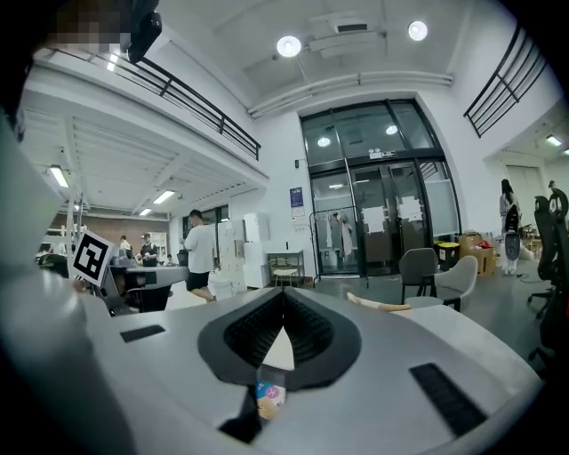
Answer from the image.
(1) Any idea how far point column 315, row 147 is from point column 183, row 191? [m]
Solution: 3.849
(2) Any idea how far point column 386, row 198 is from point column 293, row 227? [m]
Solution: 2.096
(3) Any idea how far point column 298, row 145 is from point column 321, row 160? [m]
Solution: 0.673
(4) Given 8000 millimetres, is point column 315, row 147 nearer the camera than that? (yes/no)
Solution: Yes
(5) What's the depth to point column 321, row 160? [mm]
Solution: 3038
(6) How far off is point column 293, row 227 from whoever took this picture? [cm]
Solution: 290.6
